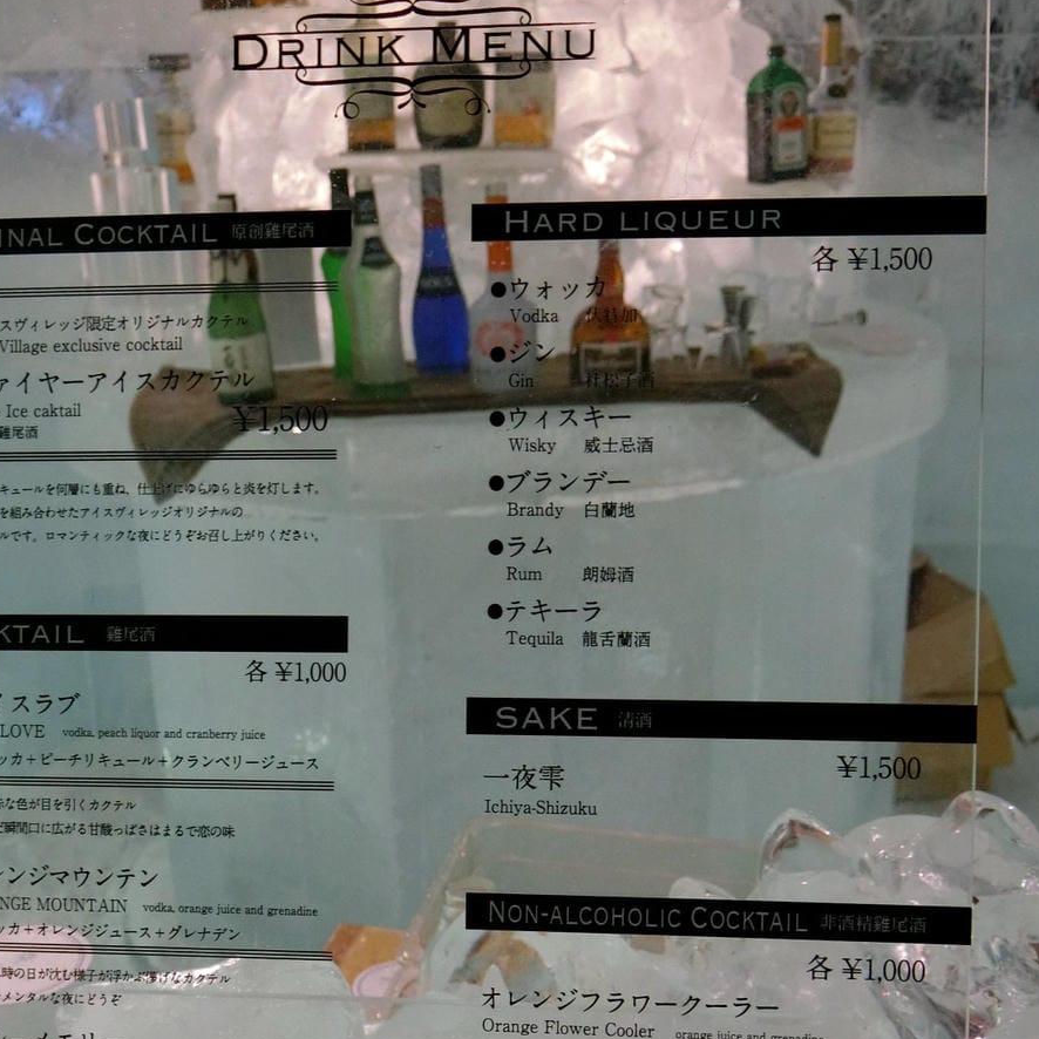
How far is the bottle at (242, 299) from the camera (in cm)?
211.4
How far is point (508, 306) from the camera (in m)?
2.087
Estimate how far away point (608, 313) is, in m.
2.073
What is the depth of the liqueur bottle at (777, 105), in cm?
282.1
